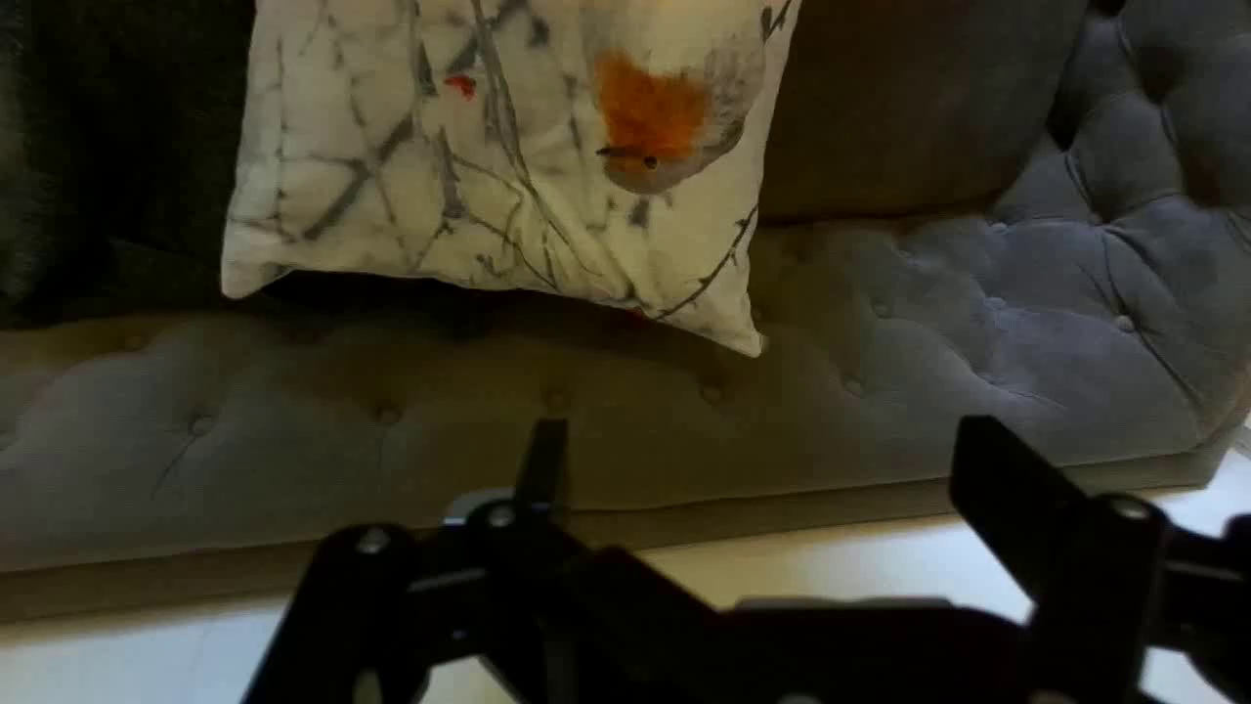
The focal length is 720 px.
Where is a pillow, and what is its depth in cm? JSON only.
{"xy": [501, 143], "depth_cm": 53.6}
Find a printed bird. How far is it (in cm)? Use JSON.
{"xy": [675, 50], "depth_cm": 51.3}
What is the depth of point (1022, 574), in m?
0.134
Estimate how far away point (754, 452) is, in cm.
71.2
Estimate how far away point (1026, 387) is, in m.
0.779
